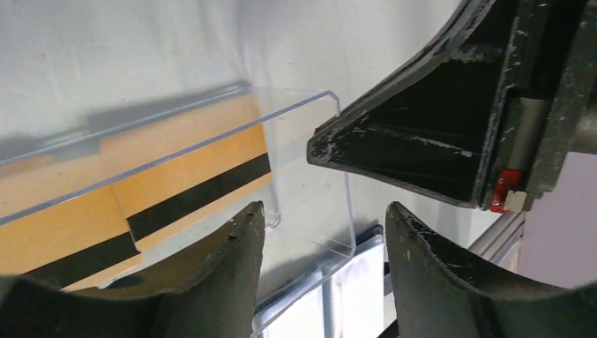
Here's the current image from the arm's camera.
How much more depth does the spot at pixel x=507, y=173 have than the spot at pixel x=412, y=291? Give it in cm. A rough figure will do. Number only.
4
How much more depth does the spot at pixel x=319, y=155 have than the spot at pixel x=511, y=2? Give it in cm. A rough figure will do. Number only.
6
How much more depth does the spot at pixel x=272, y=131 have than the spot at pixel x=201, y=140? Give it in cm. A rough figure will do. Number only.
3
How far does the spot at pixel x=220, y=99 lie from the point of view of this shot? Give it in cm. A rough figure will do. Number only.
21
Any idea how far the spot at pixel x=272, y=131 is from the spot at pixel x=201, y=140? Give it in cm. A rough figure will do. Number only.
5
